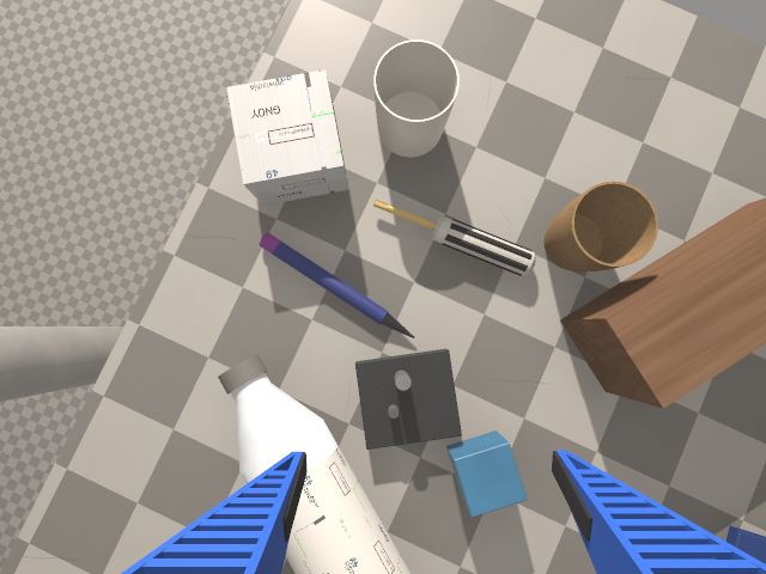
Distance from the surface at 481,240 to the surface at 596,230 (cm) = 9.1 centimeters
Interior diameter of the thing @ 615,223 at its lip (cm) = 5.1 centimeters
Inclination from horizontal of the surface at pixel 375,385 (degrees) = 0°
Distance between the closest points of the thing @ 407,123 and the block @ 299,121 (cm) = 2.9 centimeters
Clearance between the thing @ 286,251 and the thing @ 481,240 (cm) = 5.9 centimeters
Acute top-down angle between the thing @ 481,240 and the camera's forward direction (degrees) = 70°
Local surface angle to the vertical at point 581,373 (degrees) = 90°
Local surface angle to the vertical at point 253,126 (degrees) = 90°
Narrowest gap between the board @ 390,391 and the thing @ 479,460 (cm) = 0.8 centimeters
